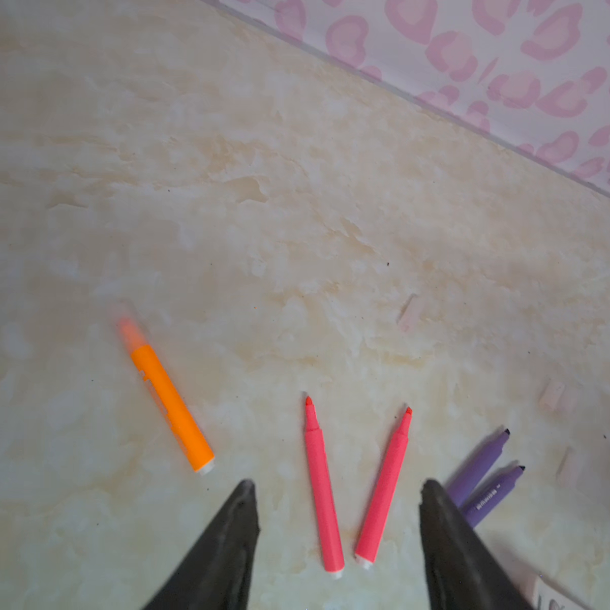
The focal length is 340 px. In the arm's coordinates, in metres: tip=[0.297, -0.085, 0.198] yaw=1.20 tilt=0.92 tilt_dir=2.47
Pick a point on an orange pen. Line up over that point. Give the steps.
Orange pen: pixel (164, 392)
Spot straight below the gripper: (241, 474)
Gap right in the image ≈ -0.061 m
Gap up in the image ≈ 0.051 m
Image right, in the arm's axes = (cos(yaw), sin(yaw)) = (cos(1.20), sin(1.20)) = (0.362, 0.932)
Image up, in the arm's axes = (-sin(yaw), cos(yaw)) = (-0.932, 0.362)
Move = gap right × image right + gap up × image up = -0.061 × (0.362, 0.932) + 0.051 × (-0.932, 0.362) = (-0.070, -0.038) m
New position = tip + move = (0.297, -0.085) + (-0.070, -0.038) = (0.227, -0.123) m
Length of the move = √((-0.070)² + (-0.038)²) = 0.080 m
Lined up before moving (within 0.02 m)? 0.080 ≥ 0.02, so no
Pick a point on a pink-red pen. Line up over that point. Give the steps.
Pink-red pen: pixel (367, 545)
Spot straight below the gripper: (241, 474)
Gap right in the image ≈ 0.099 m
Gap up in the image ≈ -0.047 m
Image right, in the arm's axes = (cos(yaw), sin(yaw)) = (cos(1.20), sin(1.20)) = (0.362, 0.932)
Image up, in the arm's axes = (-sin(yaw), cos(yaw)) = (-0.932, 0.362)
Move = gap right × image right + gap up × image up = 0.099 × (0.362, 0.932) + (-0.047) × (-0.932, 0.362) = (0.080, 0.075) m
New position = tip + move = (0.297, -0.085) + (0.080, 0.075) = (0.377, -0.010) m
Length of the move = √(0.080² + 0.075²) = 0.110 m
Lined up before moving (within 0.02 m)? 0.110 ≥ 0.02, so no
